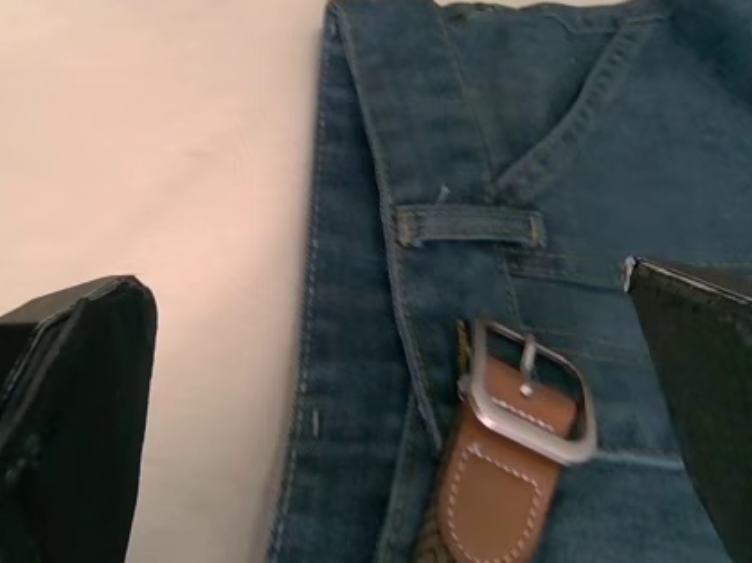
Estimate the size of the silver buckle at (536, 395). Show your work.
Actual span ~ 4.1 cm
Edges: (471, 363), (594, 424)
Apparent span = sqrt((594 - 471)**2 + (424 - 363)**2) = 137 px
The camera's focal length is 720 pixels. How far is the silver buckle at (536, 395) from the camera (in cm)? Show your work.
Depth = focal length * actual span / apparent span = 720 * 4.1 / 137 = 21.5 cm
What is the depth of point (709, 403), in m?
0.081
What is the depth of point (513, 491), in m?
0.200
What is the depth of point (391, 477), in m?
0.206
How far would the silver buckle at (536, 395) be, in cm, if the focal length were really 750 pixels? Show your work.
Depth = focal length * actual span / apparent span = 750 * 4.1 / 137 = 22.4 cm
